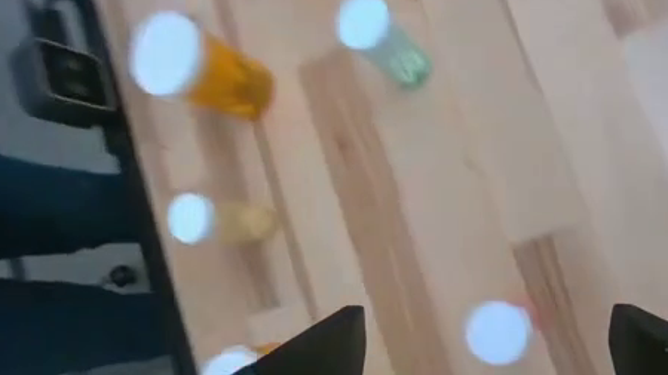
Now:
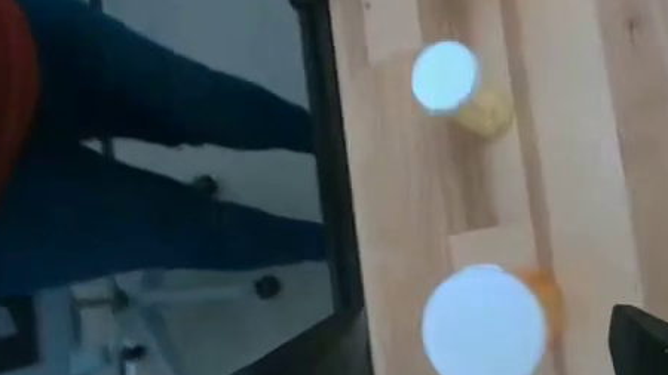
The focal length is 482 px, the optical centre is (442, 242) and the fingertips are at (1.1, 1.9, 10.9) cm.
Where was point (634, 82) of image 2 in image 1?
[350, 186]
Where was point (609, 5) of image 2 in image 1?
[325, 133]
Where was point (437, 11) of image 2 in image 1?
[212, 148]
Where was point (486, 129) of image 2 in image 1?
[255, 237]
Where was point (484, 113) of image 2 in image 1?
[249, 227]
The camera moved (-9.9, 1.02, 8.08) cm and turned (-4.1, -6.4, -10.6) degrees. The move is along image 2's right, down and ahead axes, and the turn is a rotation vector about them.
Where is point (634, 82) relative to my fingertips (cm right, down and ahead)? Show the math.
Match in image 1: (350, 186)
Lens distortion: small
Without the rotation = (350, 186) rotated by (4.1, 6.4, 10.6) degrees = (419, 141)
Disparity in x = 419 - 634 = -215 px
Pixels from centre = 419 - 442 = -23 px
Depth = (focal length * move right - pixels from centre * move ahead) / disparity = (482 * (-9.9) - (-23) * 8.08) / (-215) = (-4771.8 - (-185.84)) / (-215) = -4585.96 / (-215) = 21.3 cm
Right of the camera ~ 8.6 cm
Down from the camera ~ -7.2 cm
Offset = (right, down, depth) - fingertips = (8.6, -7.2, 21.3) - (1.1, 1.9, 10.9) = (7.5, -9.1, 10.4) cm
Would closing now pinch that exact spot? no
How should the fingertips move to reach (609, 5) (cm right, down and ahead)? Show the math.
Match in image 1: (325, 133)
Lens distortion: small
Without the rotation = (325, 133) rotated by (4.1, 6.4, 10.6) degrees = (404, 84)
Disparity in x = 404 - 609 = -205 px
Pixels from centre = 404 - 442 = -38 px
Depth = (focal length * move right - pixels from centre * move ahead) / disparity = (482 * (-9.9) - (-38) * 8.08) / (-205) = (-4771.8 - (-307.04)) / (-205) = -4464.76 / (-205) = 21.8 cm
Right of the camera ~ 7.6 cm
Down from the camera ~ -10.9 cm
Offset = (right, down, depth) - fingertips = (7.6, -10.9, 21.8) - (1.1, 1.9, 10.9) = (6.5, -12.8, 10.9) cm
Would closing now pinch that exact spot? no
